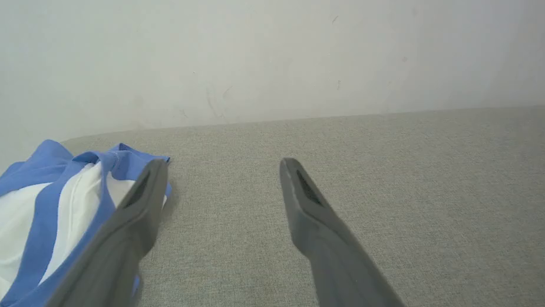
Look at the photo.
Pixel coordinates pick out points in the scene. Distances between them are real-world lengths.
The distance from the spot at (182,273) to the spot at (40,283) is 0.10 meters.
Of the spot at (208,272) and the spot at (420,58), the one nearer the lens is the spot at (208,272).
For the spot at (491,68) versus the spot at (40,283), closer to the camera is the spot at (40,283).
